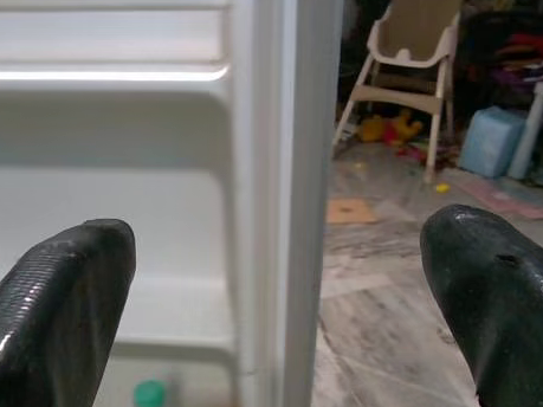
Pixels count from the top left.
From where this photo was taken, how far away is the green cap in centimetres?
That's 44.0 centimeters.
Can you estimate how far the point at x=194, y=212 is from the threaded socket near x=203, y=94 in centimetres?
I can't find the threaded socket in this picture.
